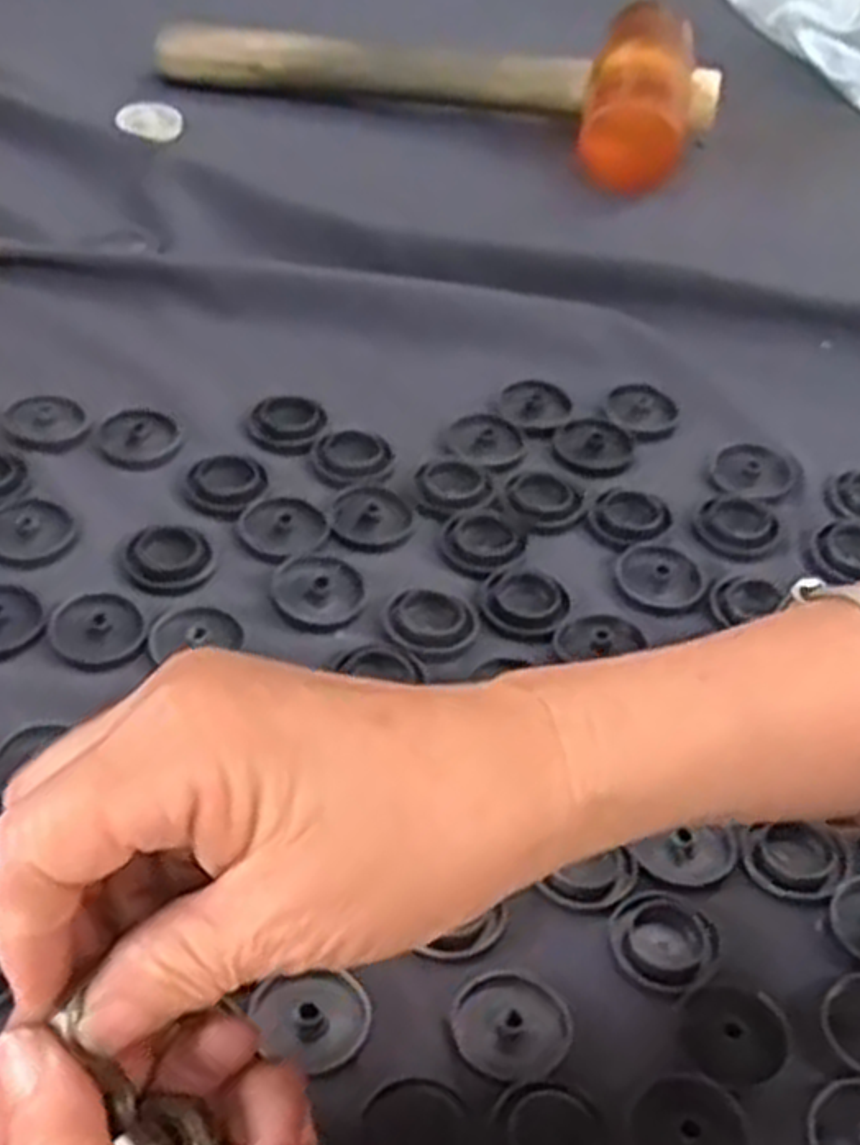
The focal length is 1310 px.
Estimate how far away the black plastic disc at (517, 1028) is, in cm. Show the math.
Opposite edges: (448, 1028), (572, 1028)
Actual span ≈ 3.5 cm
Span in the image = 572 - 448 = 124 px
Depth = focal length * actual span / span in the image = 1310 * 3.5 / 124 = 37.0 cm
